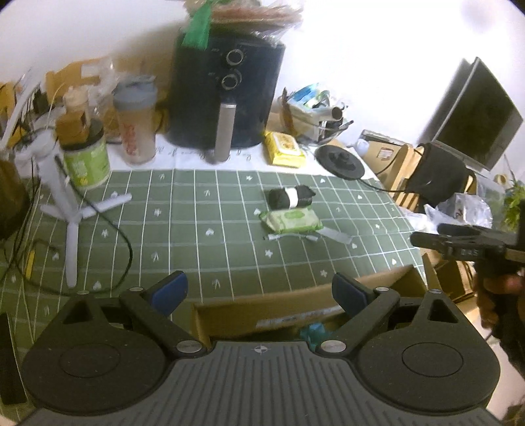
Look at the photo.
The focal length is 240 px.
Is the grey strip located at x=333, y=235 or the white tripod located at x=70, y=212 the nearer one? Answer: The white tripod
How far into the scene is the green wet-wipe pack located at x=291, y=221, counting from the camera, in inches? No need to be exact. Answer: Approximately 18 in
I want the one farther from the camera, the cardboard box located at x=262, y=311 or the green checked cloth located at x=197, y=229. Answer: The green checked cloth
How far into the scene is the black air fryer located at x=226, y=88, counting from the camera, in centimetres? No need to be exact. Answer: Approximately 44 cm
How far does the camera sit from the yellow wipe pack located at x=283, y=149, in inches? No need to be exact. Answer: Approximately 23 in
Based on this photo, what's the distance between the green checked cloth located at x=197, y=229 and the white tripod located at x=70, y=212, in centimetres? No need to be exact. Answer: Approximately 23 cm
